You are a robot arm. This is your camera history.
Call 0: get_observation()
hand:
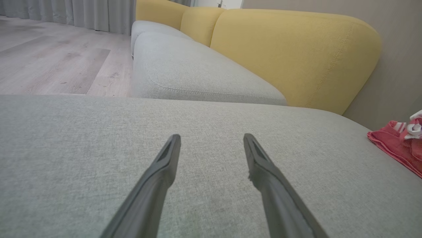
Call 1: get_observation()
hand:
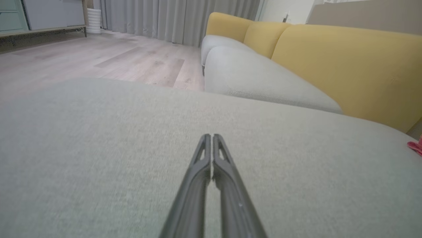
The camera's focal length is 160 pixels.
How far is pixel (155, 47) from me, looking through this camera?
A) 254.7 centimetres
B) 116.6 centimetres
A

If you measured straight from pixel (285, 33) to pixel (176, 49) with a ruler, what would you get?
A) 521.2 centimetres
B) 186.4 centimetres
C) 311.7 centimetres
B

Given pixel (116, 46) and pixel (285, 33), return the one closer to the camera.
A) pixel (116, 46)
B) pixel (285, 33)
B

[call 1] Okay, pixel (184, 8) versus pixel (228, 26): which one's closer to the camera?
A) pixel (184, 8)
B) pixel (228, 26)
B

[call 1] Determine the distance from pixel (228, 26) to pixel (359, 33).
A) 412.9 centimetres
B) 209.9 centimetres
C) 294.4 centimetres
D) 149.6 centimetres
B

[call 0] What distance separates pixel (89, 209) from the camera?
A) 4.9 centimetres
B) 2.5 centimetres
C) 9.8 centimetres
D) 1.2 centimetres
C

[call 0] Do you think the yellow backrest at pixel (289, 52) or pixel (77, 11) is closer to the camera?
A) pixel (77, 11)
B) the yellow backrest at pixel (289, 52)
B

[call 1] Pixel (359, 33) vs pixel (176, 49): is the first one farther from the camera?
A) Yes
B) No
B

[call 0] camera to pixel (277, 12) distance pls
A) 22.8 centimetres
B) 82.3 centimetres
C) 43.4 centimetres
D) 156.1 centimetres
B

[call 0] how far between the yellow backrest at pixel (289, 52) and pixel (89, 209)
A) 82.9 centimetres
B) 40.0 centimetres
A

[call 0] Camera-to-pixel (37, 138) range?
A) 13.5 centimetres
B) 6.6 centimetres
A

